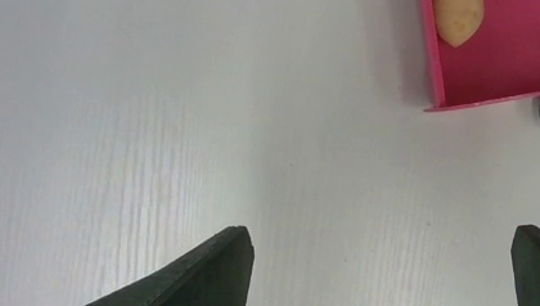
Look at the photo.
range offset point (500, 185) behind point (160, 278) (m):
0.23
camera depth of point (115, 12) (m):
0.33
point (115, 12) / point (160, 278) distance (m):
0.25
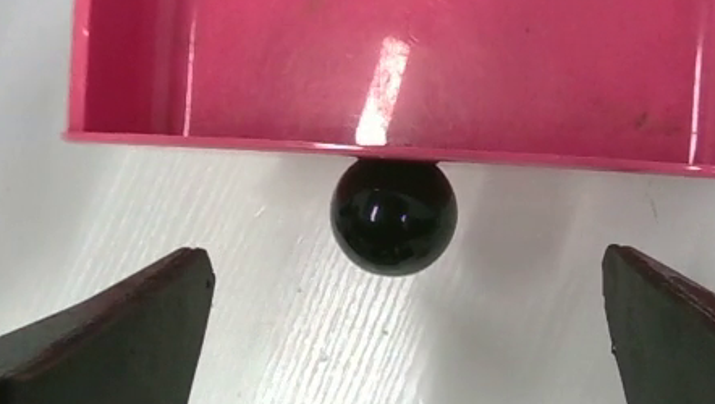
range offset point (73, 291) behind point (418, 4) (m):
0.09
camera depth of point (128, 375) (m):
0.11
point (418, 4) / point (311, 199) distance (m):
0.09
